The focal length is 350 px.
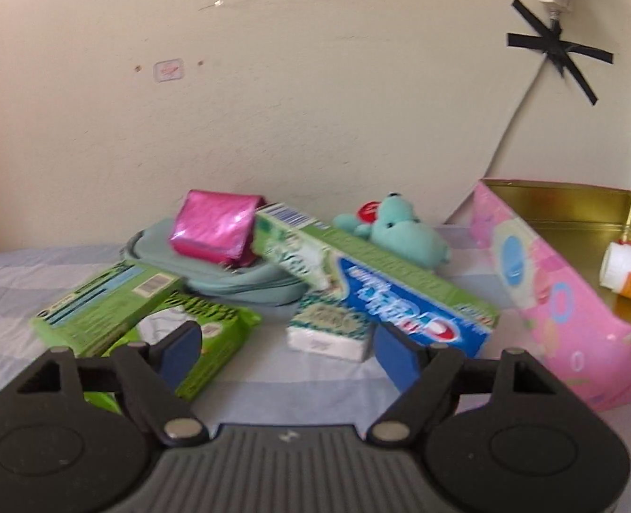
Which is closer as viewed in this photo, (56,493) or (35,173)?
(56,493)

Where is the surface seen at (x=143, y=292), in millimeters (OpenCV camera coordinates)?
(-147, 32, 277)

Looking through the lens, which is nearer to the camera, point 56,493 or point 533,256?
point 56,493

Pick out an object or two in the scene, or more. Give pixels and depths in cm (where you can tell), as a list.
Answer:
- pink tin (544, 291): 23.2 cm
- green box (107, 308): 25.1 cm
- teal plush toy (403, 237): 31.0 cm
- small white packet (325, 331): 23.8 cm
- pink pouch (217, 227): 33.4 cm
- green packet (206, 338)

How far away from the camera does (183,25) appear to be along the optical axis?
313 millimetres

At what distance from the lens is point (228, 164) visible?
402 mm

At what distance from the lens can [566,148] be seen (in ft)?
1.357

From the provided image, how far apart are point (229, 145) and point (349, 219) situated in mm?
168

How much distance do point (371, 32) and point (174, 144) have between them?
26.7cm

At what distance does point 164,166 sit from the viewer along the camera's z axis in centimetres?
39.5

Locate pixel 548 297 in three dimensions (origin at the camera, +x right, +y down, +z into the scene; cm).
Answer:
(18.0, 3.3, 22.6)

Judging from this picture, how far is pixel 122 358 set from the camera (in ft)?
0.270

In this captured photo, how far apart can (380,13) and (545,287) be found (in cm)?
32.7

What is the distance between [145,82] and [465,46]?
38.9 cm

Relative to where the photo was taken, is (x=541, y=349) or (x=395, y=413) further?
(x=541, y=349)

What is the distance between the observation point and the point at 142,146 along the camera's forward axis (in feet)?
1.246

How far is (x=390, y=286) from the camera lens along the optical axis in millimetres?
236

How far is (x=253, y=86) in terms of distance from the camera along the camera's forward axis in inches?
14.12
